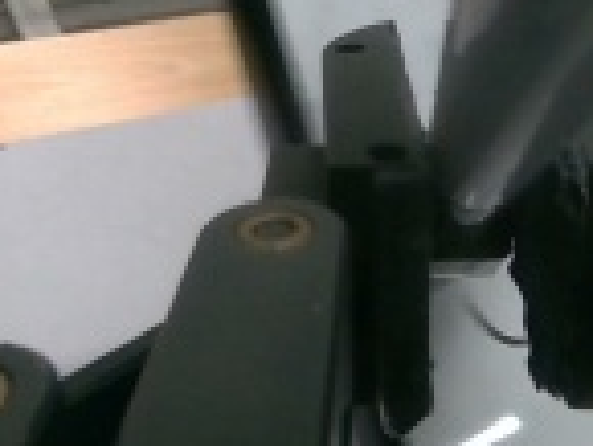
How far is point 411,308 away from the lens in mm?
90

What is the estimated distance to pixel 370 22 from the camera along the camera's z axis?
0.406 feet

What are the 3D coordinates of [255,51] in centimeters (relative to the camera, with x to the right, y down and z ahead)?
(-0.5, -2.3, 12.0)

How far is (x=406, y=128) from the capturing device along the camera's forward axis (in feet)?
0.31

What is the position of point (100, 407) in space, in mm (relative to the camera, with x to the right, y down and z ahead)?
(-16, 15, 77)

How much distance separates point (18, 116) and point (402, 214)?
1.007 ft

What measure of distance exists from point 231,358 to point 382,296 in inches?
1.07

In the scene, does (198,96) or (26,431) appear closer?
(26,431)

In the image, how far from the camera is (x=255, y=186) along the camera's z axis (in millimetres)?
321

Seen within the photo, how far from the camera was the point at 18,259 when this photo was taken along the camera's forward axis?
27.8 centimetres

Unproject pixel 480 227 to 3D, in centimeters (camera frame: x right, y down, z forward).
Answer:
(2.2, 0.0, 10.2)

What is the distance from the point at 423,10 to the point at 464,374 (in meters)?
0.05

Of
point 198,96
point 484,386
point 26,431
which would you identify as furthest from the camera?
point 198,96

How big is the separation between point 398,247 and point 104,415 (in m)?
0.03

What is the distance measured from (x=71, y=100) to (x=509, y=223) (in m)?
0.30

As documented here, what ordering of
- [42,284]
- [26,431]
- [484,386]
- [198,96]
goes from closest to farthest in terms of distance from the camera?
[26,431] < [484,386] < [42,284] < [198,96]

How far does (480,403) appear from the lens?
0.12 meters

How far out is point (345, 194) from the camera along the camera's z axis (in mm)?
88

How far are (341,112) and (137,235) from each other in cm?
20.5

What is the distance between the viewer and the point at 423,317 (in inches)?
3.55

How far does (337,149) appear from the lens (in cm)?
9.0
